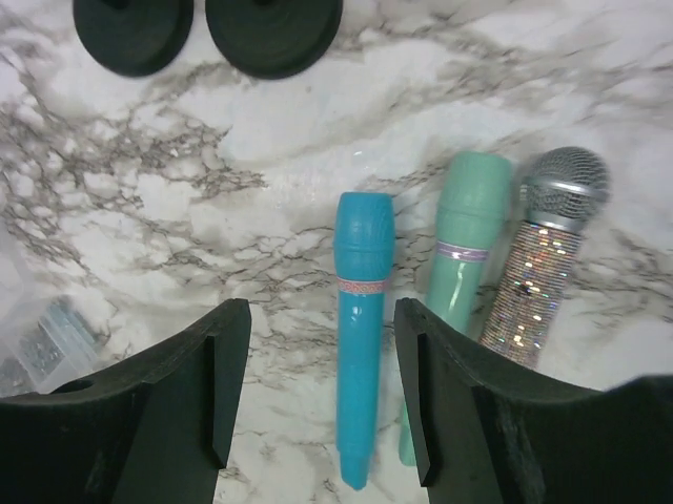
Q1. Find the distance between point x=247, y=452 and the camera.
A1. The distance between the lens and point x=247, y=452 is 0.371 m.

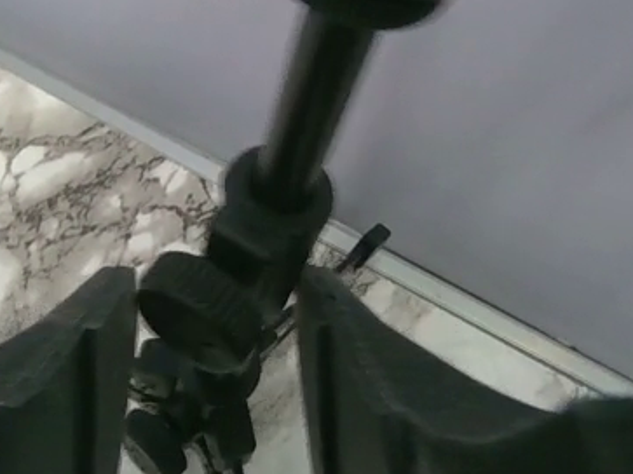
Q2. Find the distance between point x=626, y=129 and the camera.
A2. The distance between the lens and point x=626, y=129 is 0.240 m.

